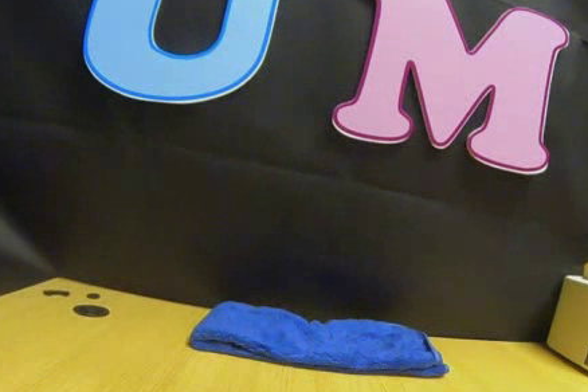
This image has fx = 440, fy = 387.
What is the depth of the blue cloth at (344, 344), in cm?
63.1
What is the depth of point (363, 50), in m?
0.648
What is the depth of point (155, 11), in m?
0.585
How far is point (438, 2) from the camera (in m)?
0.635
